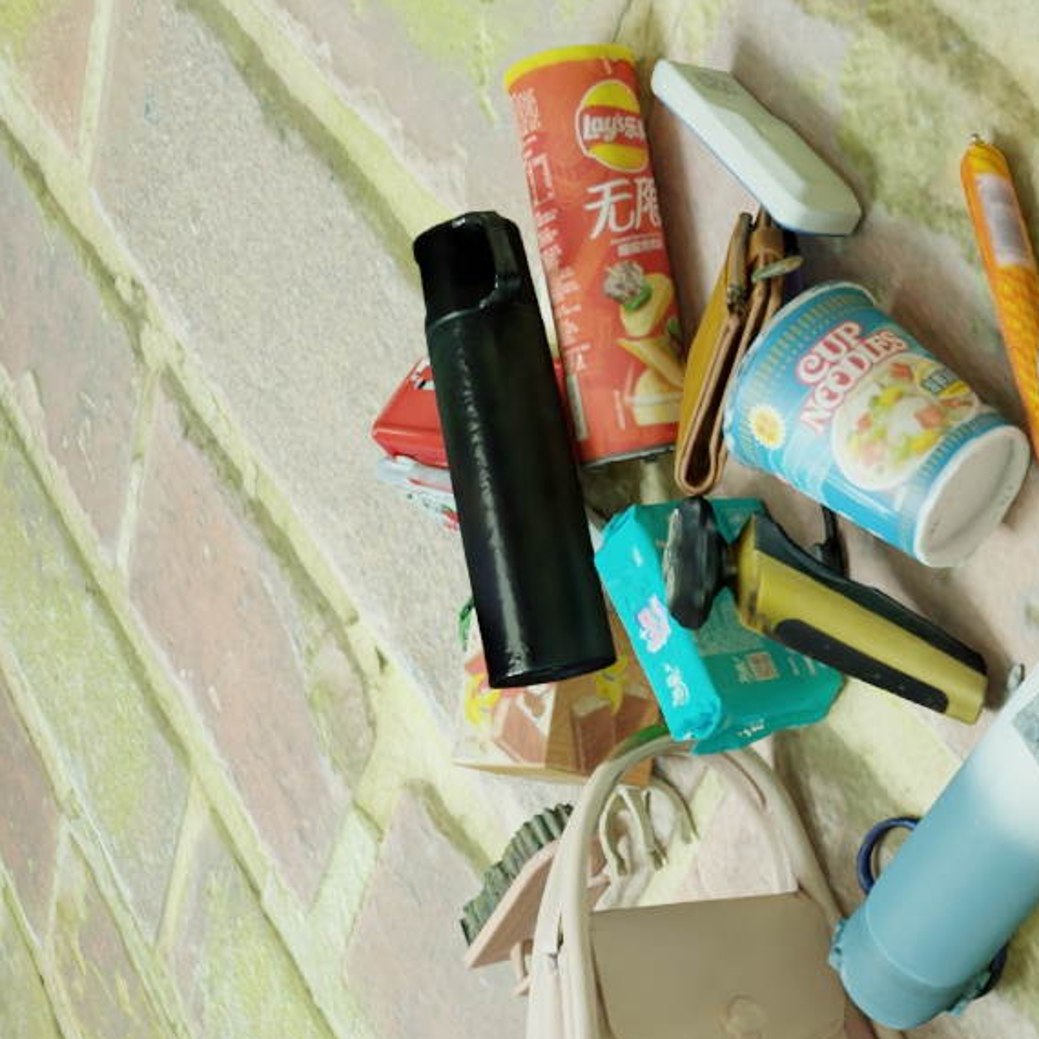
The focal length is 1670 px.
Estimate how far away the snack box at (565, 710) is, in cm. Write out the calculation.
Edge pixels: (456, 716), (660, 716)
Real size parallel to the image plane ≈ 11.7 cm
Size in pixels = 660 − 456 = 204 px
Depth = focal length × real size / size in pixels = 1670 × 11.7 / 204 = 95.8 cm
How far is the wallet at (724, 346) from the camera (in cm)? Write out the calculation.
Edge pixels: (775, 222), (678, 488)
Real size parallel to the image plane ≈ 13.5 cm
Size in pixels = √((775 − 678)² + (488 − 222)²) = 283 px
Depth = focal length × real size / size in pixels = 1670 × 13.5 / 283 = 79.7 cm
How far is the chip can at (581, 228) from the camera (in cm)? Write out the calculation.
Edge pixels: (562, 46), (646, 455)
Real size parallel to the image plane ≈ 22.2 cm
Size in pixels = √((646 − 562)² + (455 − 46)²) = 418 px
Depth = focal length × real size / size in pixels = 1670 × 22.2 / 418 = 88.7 cm
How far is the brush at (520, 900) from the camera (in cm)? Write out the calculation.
Edge pixels: (570, 816), (464, 950)
Real size parallel to the image plane ≈ 10.7 cm
Size in pixels = √((570 − 464)² + (950 − 816)²) = 171 px
Depth = focal length × real size / size in pixels = 1670 × 10.7 / 171 = 104.5 cm
